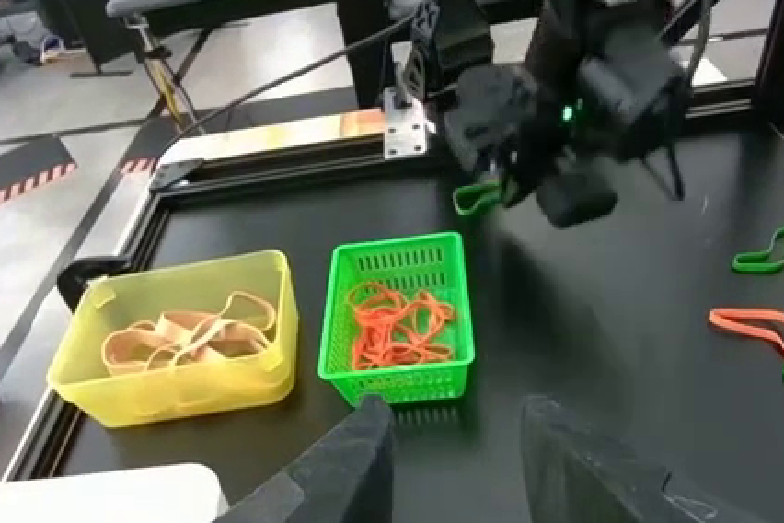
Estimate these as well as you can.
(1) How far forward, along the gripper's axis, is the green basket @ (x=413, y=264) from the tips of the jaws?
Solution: 0.426m along the approach axis.
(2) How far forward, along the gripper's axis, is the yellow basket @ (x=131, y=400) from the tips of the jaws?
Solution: 0.321m along the approach axis.
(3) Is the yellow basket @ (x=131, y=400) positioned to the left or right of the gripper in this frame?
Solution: Confirmed: left.
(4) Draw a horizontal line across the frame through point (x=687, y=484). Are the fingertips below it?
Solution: No.
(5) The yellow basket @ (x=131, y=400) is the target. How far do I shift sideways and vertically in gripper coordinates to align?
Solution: The gripper should go 0.227m left and 0.167m down.
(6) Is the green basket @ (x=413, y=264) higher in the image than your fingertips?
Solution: Yes.
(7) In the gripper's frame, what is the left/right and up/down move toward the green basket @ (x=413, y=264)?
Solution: The gripper should go 0.004m left and 0.084m down.
